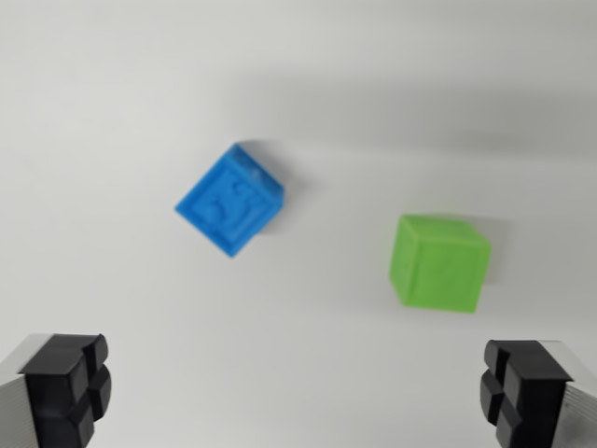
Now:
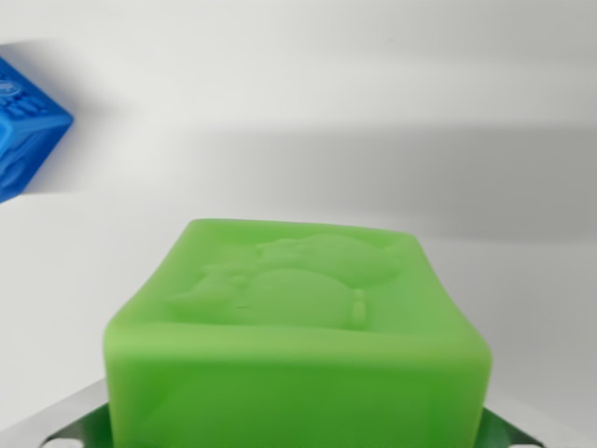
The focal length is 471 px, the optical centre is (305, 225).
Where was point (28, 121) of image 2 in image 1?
[278, 197]
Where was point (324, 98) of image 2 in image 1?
[446, 180]
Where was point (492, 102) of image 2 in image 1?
[553, 186]
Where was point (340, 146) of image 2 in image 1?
[453, 210]
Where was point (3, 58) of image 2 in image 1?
[244, 150]
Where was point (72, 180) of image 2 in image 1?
[277, 227]
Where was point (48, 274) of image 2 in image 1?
[252, 287]
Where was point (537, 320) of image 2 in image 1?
[573, 325]
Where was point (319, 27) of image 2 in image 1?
[447, 138]
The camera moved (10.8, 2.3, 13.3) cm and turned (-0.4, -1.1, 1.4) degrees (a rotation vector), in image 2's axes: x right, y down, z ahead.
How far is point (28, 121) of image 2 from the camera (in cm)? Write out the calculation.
Match in image 1: (278, 197)
Lens distortion: small
Without the rotation = (278, 197) rotated by (0.4, 1.1, -1.4) degrees = (286, 194)
Parallax in x = 286 − 28 = 258 px
Pixels from centre = 286 − 305 = -19 px
Depth = (focal length × move right − pixels from centre × move ahead) / parallax = (471 × 10.8 − (-19) × 13.3) / 258 = (5086.8 − (-252.7)) / 258 = 5339.5 / 258 = 20.7 cm
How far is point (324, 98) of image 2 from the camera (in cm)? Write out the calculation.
Match in image 1: (446, 180)
Lens distortion: small
Without the rotation = (446, 180) rotated by (0.4, 1.1, -1.4) degrees = (455, 173)
Parallax in x = 455 − 324 = 131 px
Pixels from centre = 455 − 305 = 150 px
Depth = (focal length × move right − pixels from centre × move ahead) / parallax = (471 × 10.8 − 150 × 13.3) / 131 = (5086.8 − 1995) / 131 = 3091.8 / 131 = 23.6 cm
